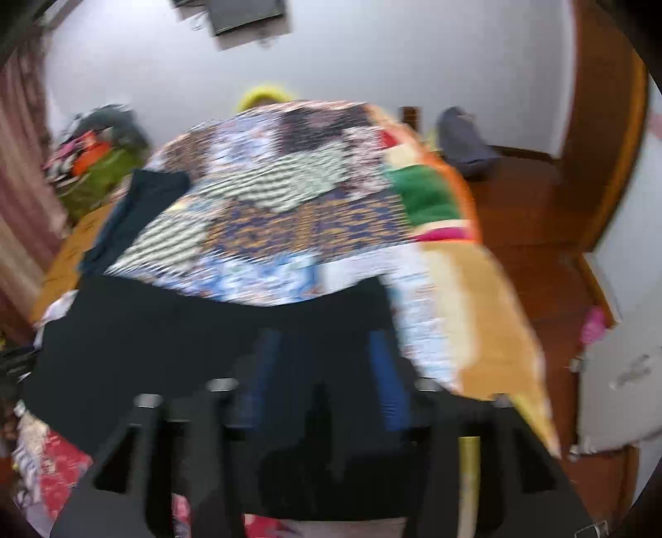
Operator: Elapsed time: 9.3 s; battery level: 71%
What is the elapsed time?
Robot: The elapsed time is 9.3 s.
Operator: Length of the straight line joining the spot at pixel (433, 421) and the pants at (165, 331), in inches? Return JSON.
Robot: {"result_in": 9.5}
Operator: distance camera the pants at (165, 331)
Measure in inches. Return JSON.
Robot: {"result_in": 8.3}
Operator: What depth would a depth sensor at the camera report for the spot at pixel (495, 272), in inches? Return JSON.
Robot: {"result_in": 8.8}
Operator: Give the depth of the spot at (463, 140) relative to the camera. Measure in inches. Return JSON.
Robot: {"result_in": 43.3}
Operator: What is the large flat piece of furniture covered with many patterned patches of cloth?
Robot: A bed
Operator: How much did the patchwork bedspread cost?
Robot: Can't tell from the photo
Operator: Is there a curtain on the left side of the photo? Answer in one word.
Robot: Yes
